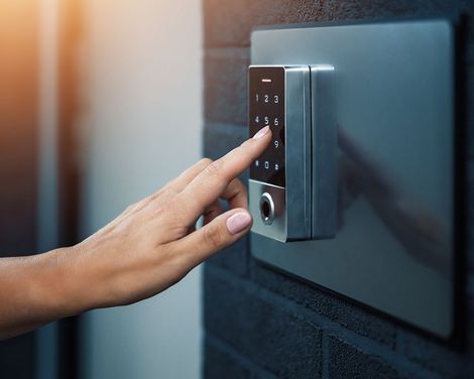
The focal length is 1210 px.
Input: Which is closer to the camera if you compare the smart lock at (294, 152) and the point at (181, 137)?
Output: The smart lock at (294, 152).
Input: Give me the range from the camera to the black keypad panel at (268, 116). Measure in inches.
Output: 39.6 in or so.
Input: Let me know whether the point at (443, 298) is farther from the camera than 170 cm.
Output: No.
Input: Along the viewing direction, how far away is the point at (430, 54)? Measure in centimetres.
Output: I'd say 88.4 cm.
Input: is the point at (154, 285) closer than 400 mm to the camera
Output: No.
